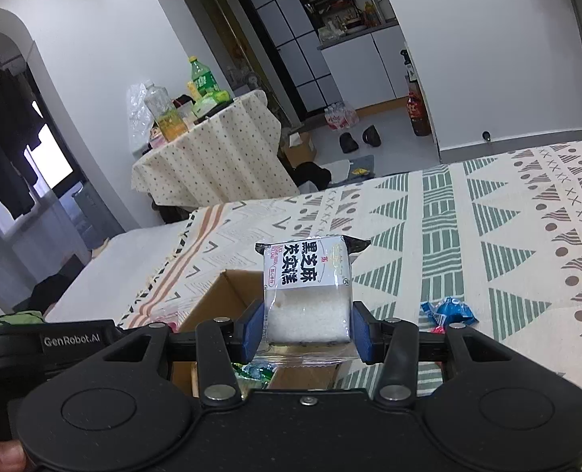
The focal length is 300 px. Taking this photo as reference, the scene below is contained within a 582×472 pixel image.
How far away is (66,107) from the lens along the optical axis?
1231 mm

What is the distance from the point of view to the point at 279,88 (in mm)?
3129

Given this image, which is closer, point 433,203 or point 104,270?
point 433,203

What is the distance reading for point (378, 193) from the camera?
555 millimetres

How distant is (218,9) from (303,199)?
3.261 m

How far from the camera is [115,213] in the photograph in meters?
1.698

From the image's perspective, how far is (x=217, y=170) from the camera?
0.923 metres

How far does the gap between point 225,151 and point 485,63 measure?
119.8 centimetres

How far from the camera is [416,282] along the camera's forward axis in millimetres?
348

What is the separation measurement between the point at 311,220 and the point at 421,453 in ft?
1.866

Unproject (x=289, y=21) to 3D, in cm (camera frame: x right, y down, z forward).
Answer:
(-4.5, -228.3, 259.4)

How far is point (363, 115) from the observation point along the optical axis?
2522 millimetres

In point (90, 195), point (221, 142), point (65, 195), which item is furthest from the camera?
point (65, 195)

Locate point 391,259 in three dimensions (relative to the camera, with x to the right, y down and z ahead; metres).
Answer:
(0.141, 0.033, 0.402)

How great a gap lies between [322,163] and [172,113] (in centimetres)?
136.1

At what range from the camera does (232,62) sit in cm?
294.0

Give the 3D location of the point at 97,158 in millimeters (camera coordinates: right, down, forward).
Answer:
(-1134, -443, 1437)

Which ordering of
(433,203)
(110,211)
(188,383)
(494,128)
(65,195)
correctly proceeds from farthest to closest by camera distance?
(65,195), (110,211), (494,128), (433,203), (188,383)

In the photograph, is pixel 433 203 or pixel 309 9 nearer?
pixel 433 203

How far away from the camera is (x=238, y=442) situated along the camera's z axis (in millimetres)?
43

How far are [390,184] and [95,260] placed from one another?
4.193ft

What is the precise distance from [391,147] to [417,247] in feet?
5.123

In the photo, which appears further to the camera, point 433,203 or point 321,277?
point 433,203
